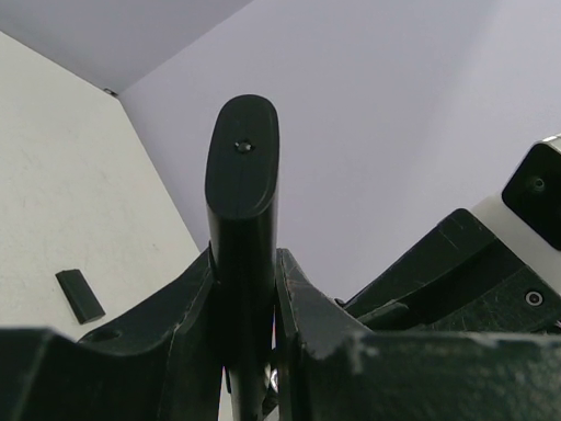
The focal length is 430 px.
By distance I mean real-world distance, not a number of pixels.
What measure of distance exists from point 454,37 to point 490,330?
2.781ft

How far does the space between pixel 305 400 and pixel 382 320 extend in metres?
0.16

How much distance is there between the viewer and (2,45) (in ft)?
2.02

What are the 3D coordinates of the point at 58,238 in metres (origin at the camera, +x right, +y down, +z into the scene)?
(-0.261, 0.033, 0.497)

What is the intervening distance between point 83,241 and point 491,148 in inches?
29.32

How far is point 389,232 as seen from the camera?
0.86 m

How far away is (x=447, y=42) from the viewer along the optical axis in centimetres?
87.8

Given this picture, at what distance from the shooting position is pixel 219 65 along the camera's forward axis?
3.166ft

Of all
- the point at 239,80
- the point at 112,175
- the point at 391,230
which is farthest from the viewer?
the point at 239,80

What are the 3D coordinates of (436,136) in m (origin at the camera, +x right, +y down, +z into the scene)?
(0.311, -0.147, 0.865)

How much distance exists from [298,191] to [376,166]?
16.6 centimetres

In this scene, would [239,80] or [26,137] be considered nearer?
[26,137]

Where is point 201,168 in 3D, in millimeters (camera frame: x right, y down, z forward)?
(-176, -94, 949)

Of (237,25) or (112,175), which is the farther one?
(237,25)

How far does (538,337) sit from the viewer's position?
3.5 cm

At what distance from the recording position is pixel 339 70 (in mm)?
913

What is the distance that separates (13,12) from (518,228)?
0.78 meters

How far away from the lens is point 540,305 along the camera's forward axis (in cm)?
18.1

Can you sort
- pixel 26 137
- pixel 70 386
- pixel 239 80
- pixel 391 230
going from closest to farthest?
pixel 70 386 < pixel 26 137 < pixel 391 230 < pixel 239 80

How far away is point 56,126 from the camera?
63.5 centimetres

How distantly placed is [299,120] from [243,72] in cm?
17.0

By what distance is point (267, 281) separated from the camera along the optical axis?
0.311 ft

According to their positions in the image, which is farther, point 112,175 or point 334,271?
point 334,271
